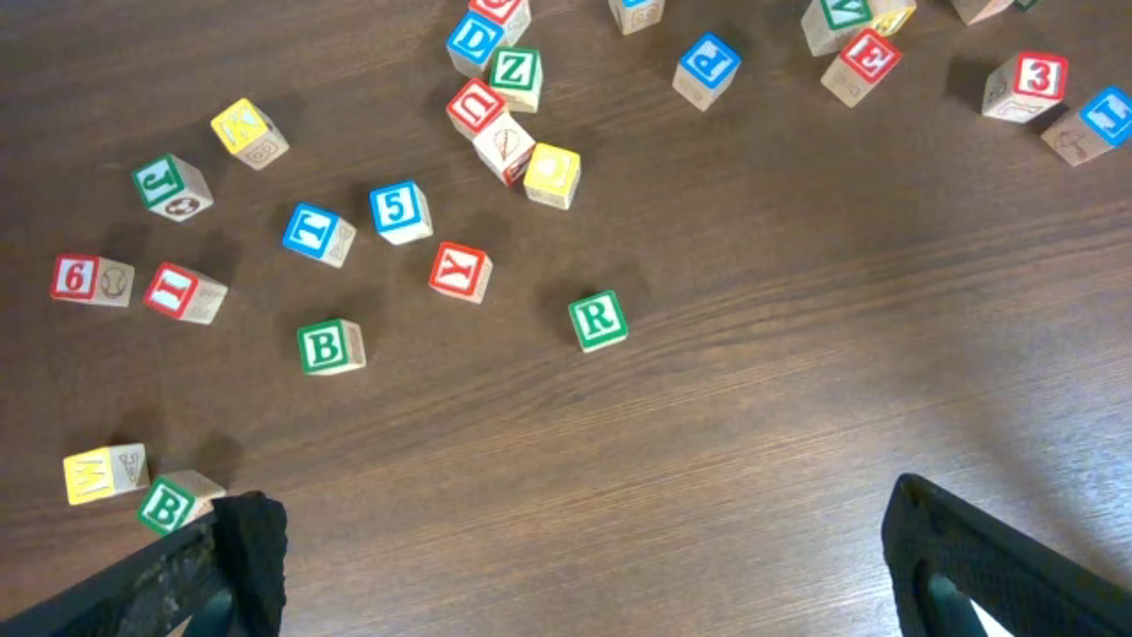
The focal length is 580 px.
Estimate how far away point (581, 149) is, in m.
0.405
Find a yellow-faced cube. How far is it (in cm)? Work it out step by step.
Position in the image: (552, 177)
Edges: (544, 202), (561, 150)
Size in the image = sqrt((561 - 544)^2 + (202 - 150)^2) = 55 px
Physical size ≈ 3.5 cm
Distance = focal length * physical size / size in the image = 580 * 3.5 / 55 = 36.9 cm
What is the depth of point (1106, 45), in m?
0.397
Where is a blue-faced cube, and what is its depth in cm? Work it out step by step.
Position in the image: (710, 62)
Edges: (688, 53), (724, 89)
Size in the image = sqrt((724 - 688)^2 + (89 - 53)^2) = 51 px
Physical size ≈ 3.4 cm
Distance = focal length * physical size / size in the image = 580 * 3.4 / 51 = 38.7 cm
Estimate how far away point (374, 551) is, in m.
0.375
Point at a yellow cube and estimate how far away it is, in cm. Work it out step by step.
Position in the image: (103, 471)
Edges: (99, 448), (111, 494)
Size in the image = sqrt((111 - 99)^2 + (494 - 448)^2) = 48 px
Physical size ≈ 3.0 cm
Distance = focal length * physical size / size in the image = 580 * 3.0 / 48 = 36.2 cm
